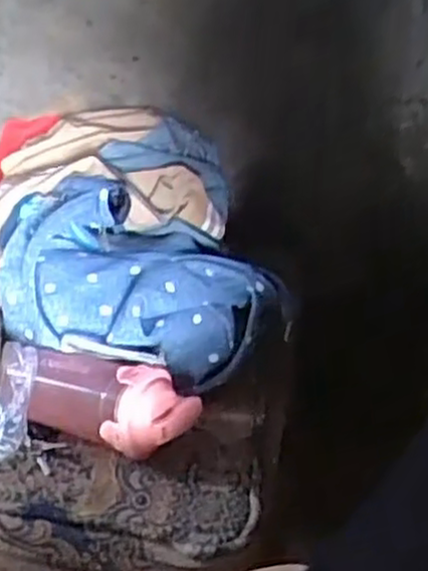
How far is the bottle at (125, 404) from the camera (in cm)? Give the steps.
Edge pixels: (32, 384), (198, 419)
True size ≈ 16.3 cm
Size in the image = sqrt((198 - 32)^2 + (419 - 384)^2) = 170 px
Focal length ≈ 760 px
Distance = focal length * true size / size in the image = 760 * 16.3 / 170 = 72.9 cm
